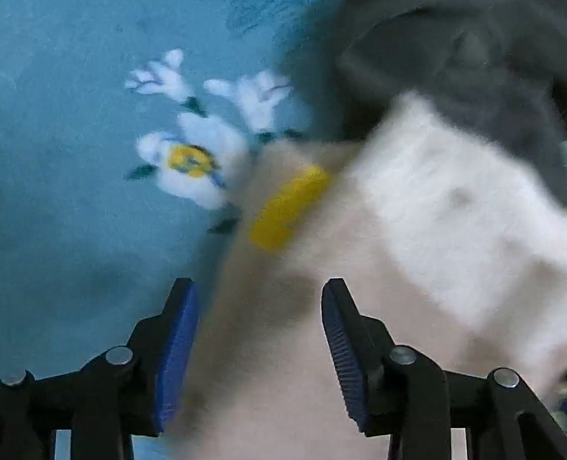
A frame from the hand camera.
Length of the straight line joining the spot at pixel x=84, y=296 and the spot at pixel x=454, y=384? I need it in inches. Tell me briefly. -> About 6.1 in.
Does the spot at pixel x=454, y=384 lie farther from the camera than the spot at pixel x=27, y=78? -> nope
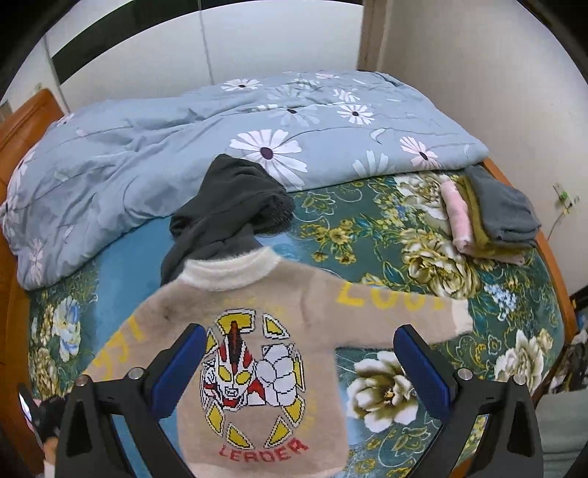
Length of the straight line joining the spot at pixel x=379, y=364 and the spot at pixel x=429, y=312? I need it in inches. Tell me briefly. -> About 5.7 in.
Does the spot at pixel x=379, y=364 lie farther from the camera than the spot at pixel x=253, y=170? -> nope
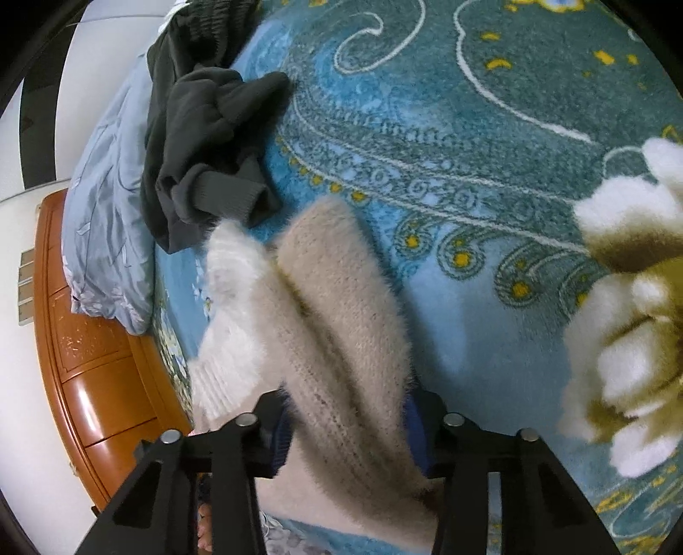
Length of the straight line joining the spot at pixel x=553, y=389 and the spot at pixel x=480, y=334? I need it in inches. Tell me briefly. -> About 1.7 in.
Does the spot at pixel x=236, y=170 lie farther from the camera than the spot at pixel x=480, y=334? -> yep
